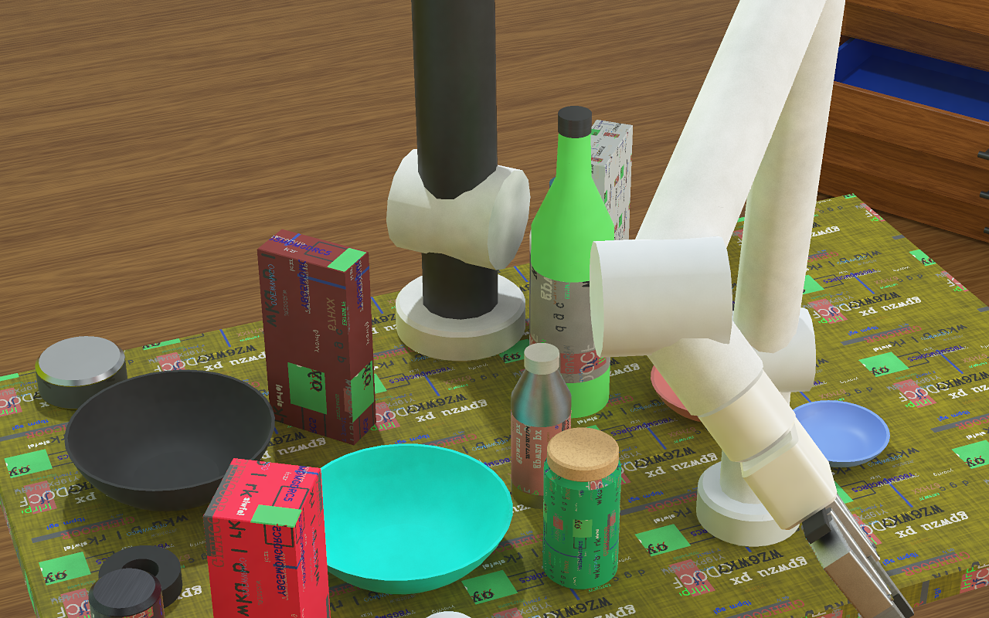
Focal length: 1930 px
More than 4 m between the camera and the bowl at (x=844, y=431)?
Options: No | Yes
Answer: No
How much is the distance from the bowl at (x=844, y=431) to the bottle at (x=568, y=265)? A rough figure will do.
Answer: 0.3 m
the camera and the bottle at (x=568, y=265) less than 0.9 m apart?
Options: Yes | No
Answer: No
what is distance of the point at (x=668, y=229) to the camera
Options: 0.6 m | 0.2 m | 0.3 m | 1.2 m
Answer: 1.2 m
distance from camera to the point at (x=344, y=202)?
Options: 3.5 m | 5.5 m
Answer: 3.5 m
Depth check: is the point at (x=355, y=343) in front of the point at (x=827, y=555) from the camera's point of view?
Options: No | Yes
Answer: No
